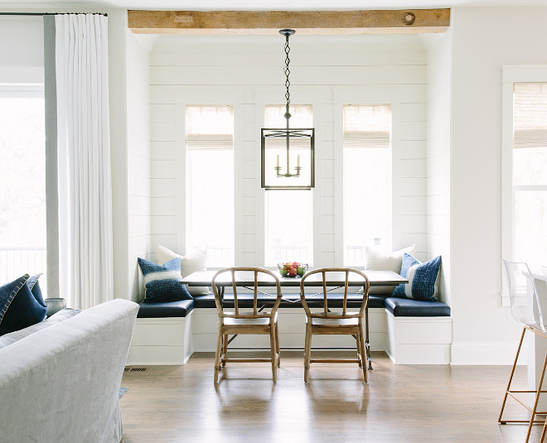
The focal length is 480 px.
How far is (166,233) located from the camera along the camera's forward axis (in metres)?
5.11

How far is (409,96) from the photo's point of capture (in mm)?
5082

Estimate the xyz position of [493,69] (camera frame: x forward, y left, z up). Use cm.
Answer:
(431, -198, 137)

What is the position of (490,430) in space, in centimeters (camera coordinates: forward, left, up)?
(294, -133, -129)

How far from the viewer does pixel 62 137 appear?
165 inches

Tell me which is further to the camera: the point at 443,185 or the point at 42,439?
the point at 443,185

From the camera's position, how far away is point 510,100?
14.1 feet

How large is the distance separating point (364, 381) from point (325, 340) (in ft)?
3.20

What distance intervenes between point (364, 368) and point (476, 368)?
1.12 metres

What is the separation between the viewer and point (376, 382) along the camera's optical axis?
382cm

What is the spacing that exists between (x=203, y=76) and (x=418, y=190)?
2.58 meters

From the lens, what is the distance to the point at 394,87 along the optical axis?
5.08 meters

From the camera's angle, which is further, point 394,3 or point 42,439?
point 394,3

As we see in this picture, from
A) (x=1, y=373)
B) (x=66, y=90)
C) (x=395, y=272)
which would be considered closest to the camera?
(x=1, y=373)

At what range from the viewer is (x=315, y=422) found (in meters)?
3.08

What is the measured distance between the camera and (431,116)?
4.91m

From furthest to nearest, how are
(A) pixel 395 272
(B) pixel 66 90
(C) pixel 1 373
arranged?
(A) pixel 395 272 → (B) pixel 66 90 → (C) pixel 1 373

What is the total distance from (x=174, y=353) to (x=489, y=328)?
9.37 feet

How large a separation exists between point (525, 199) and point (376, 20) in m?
2.11

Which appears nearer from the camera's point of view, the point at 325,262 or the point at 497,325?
the point at 497,325

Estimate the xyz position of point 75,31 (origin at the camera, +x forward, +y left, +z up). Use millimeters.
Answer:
(4176, 1723, 1661)

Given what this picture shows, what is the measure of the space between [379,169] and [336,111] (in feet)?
2.57

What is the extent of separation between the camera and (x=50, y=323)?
257cm
